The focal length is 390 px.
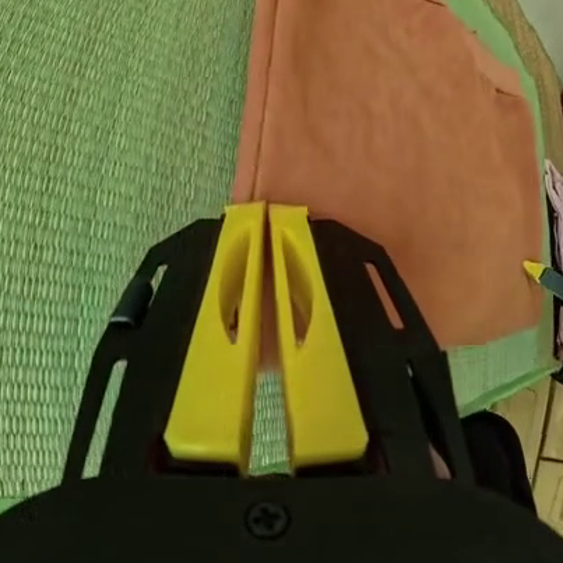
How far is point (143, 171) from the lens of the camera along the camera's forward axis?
19.0cm

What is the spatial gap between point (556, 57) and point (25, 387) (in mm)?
1884

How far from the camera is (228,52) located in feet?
0.72

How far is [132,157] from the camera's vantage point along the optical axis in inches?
7.29

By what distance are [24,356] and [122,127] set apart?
0.12 metres

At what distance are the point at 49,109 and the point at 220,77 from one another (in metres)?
0.11

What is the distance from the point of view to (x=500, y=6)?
737mm

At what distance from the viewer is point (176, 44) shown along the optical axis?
7.76 inches

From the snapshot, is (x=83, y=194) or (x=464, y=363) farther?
(x=464, y=363)

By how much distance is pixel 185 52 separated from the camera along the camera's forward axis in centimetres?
20.1

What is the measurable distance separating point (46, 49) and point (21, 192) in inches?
2.83

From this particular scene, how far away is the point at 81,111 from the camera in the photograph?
16.6 cm

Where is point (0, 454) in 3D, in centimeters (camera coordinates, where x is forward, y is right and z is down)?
(14.1, -12.3, 8.2)

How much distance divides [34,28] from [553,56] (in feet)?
5.92

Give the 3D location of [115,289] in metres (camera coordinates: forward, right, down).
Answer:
(0.180, -0.080, 0.006)

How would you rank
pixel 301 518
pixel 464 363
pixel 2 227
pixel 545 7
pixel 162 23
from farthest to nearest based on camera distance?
pixel 545 7
pixel 464 363
pixel 162 23
pixel 2 227
pixel 301 518

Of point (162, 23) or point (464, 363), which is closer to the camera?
point (162, 23)

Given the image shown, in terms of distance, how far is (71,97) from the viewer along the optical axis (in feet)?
0.53

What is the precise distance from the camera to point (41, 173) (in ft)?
0.51

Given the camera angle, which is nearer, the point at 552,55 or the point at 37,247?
the point at 37,247

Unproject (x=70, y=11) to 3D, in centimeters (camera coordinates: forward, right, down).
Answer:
(15.1, -10.8, -13.4)

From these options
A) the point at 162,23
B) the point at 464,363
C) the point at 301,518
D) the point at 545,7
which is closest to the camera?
the point at 301,518
